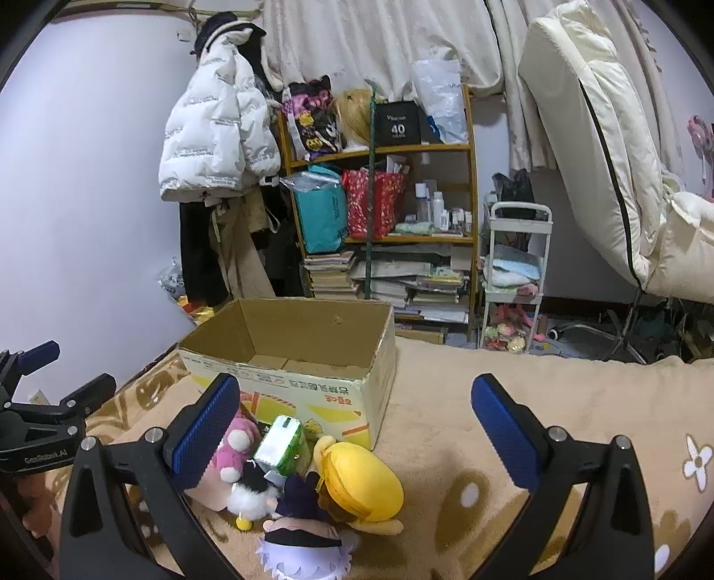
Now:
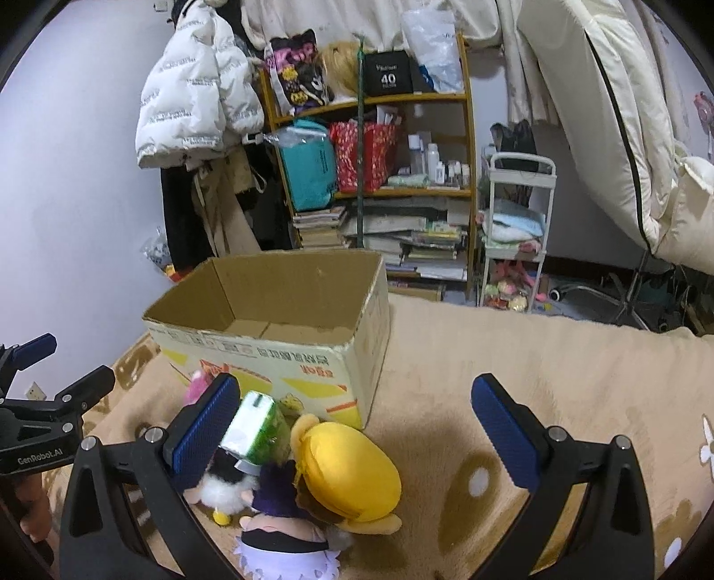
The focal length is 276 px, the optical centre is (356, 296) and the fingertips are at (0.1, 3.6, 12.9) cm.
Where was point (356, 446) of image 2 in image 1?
[367, 460]
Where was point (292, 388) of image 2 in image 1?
[314, 414]
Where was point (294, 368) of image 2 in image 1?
[319, 397]
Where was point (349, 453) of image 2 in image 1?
[362, 465]
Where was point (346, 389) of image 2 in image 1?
[361, 415]
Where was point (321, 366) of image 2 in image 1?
[342, 395]
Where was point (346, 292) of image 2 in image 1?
[360, 336]
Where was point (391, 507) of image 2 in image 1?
[395, 510]
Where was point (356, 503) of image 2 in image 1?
[368, 504]
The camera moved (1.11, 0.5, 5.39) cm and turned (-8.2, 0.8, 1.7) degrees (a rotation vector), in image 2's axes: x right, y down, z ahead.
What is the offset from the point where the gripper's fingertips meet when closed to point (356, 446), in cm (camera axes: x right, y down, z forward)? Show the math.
In image 1: (367, 460)
Lens distortion: too large to triangulate
Depth by eye ~ 18.3 cm
Right of the camera ~ 0.0 cm
Down from the camera ~ 11.2 cm
Offset = (right, down, depth) - fingertips = (0.0, 11.2, 18.3) - (0.1, 3.6, 12.9) = (-0.1, 7.6, 5.4) cm
Between the fingers? no
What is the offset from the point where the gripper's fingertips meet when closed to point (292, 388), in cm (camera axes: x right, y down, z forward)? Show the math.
In image 1: (314, 414)
Lens distortion: small
Without the rotation = (314, 414) rotated by (8.2, -0.8, -1.7) degrees = (315, 371)
Shift in x = 315 - 292 = 23 px
Pixels from centre = 315 - 356 = -41 px
Depth = (focal length * move right - pixels from centre * move ahead) / shift = (276 * 1.11 - (-41) * 5.39) / 23 = (306.36 - (-220.99)) / 23 = 527.35 / 23 = 22.9 cm
Right of the camera ~ -5.6 cm
Down from the camera ~ 8.1 cm
Offset = (right, down, depth) - fingertips = (-5.6, 8.1, 22.9) - (0.1, 3.6, 12.9) = (-5.7, 4.5, 10.0) cm
Between the fingers? no
